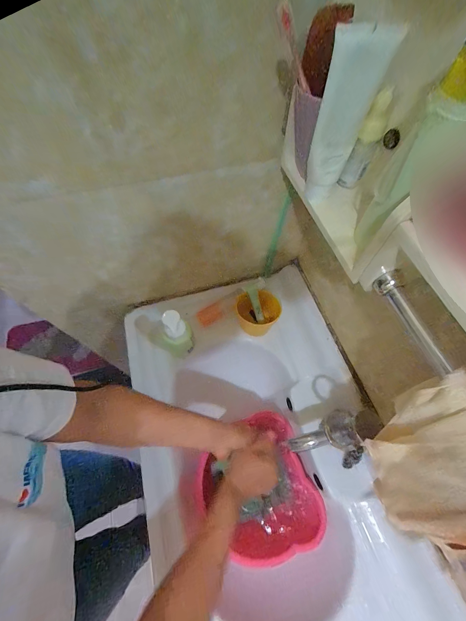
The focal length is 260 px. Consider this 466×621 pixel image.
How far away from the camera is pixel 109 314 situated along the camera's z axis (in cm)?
66.7

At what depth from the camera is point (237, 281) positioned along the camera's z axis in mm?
683

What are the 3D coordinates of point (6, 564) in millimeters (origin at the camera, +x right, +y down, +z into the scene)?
(-192, 215, 220)

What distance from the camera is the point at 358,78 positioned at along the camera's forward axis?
24.1cm

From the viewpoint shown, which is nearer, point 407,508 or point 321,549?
point 407,508

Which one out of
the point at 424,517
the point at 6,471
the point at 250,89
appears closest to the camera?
the point at 6,471

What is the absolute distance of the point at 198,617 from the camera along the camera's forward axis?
0.31m

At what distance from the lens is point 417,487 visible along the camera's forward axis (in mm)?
283

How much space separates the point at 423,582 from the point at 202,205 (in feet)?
2.49

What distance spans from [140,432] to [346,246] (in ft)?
1.32

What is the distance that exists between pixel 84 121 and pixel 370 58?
1.041ft

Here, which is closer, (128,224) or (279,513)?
(128,224)

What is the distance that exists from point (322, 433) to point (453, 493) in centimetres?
21.3

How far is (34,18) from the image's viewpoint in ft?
0.62

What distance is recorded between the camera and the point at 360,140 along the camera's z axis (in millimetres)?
304

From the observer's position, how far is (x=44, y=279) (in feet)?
1.69

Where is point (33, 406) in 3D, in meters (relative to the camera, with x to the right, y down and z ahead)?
(-0.213, 0.102, 0.278)

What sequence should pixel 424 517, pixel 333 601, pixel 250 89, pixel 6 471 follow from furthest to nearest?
pixel 333 601, pixel 250 89, pixel 424 517, pixel 6 471

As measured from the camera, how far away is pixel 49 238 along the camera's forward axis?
18.12 inches

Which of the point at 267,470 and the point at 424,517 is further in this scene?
the point at 267,470

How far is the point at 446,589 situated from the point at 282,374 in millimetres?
427

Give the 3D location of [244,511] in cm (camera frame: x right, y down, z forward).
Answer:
(2.5, 41.6, 53.7)

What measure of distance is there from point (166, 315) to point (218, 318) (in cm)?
17.3
